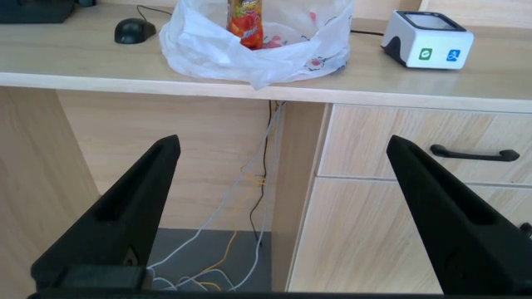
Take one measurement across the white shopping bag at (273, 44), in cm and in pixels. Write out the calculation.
True size ≈ 28.9 cm
Edges: (161, 44), (349, 44)
Size in the image = 349 − 161 = 188 px
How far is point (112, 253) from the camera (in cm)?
7.0
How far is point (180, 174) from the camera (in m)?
1.09
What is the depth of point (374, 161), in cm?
43.4
